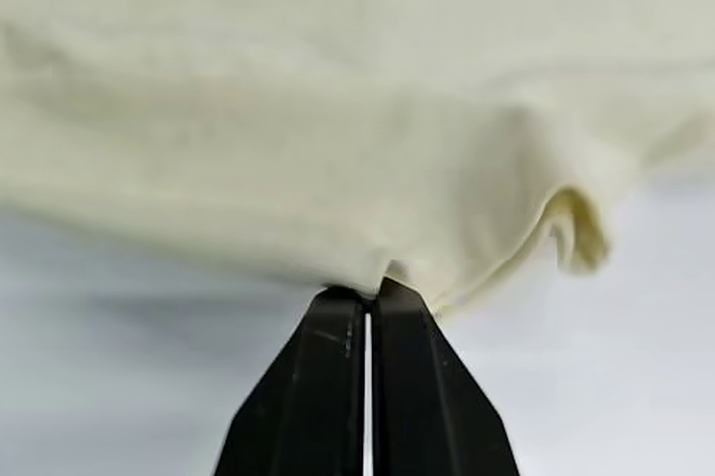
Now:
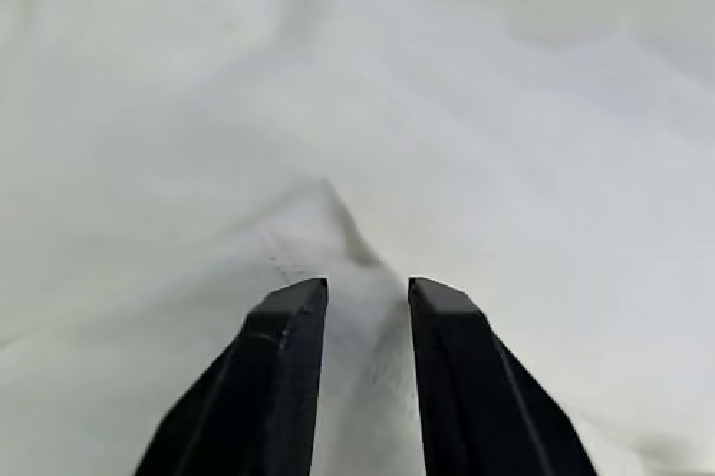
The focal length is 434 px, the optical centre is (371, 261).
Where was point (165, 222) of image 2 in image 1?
out of view
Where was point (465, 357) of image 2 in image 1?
on the gripper
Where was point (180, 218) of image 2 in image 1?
out of view
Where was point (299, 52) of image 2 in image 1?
out of view
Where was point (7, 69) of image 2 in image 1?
out of view
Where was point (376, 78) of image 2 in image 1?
out of view
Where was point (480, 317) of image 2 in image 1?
on the gripper
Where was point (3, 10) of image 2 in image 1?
out of view
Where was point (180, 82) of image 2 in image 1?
out of view
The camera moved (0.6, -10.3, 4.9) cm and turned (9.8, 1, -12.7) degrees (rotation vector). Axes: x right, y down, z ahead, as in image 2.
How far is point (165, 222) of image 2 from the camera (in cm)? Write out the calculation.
Match in image 1: out of view, so can't triangulate
Depth by eye ≈ 10.6 cm
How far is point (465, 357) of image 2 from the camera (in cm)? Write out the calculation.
Match in image 1: it moves with the camera, so can't triangulate
Depth by eye ≈ 6.6 cm
